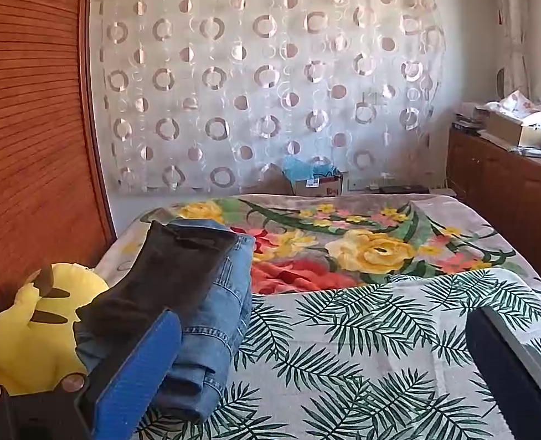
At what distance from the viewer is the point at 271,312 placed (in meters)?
0.48

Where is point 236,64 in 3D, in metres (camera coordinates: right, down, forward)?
(-0.226, -0.928, 1.904)

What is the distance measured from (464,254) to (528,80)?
154.3cm

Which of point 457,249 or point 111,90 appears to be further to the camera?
point 111,90

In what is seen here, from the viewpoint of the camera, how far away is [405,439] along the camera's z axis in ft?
0.89

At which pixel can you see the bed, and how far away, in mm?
[364, 397], 330 mm

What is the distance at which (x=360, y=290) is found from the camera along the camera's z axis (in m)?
0.51

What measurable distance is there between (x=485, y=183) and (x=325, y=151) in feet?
3.39

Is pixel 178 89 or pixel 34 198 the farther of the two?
pixel 178 89

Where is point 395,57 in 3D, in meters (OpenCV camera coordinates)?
(0.764, -1.040, 1.893)

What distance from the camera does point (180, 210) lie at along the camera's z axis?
1.38 m

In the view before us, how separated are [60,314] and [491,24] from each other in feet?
9.11

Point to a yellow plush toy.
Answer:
(26, 331)

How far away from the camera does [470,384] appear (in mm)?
314

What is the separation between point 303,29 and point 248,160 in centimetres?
89.0

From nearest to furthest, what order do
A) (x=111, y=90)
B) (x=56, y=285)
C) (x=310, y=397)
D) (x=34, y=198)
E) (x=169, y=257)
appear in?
(x=310, y=397)
(x=169, y=257)
(x=56, y=285)
(x=34, y=198)
(x=111, y=90)

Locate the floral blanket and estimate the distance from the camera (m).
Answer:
[359, 241], 1.192 m

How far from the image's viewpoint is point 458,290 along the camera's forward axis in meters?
0.48

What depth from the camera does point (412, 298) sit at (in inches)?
18.88

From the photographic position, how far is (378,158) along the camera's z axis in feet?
7.01
